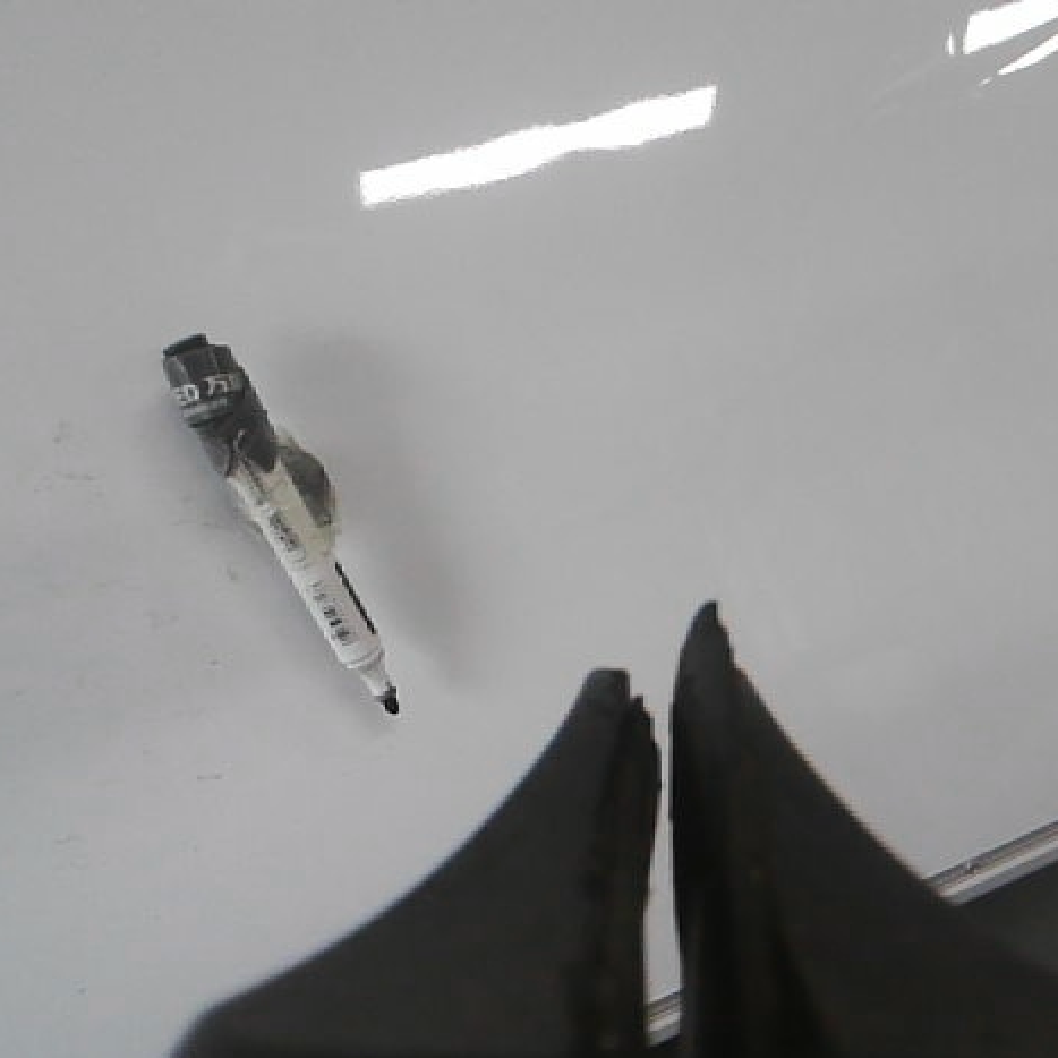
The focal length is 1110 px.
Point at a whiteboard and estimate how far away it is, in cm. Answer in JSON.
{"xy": [898, 356], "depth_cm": 42.0}
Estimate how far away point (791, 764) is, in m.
0.09
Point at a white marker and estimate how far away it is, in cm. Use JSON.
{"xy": [277, 481], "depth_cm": 33.9}
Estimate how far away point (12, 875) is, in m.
0.36
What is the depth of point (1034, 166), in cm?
42.0
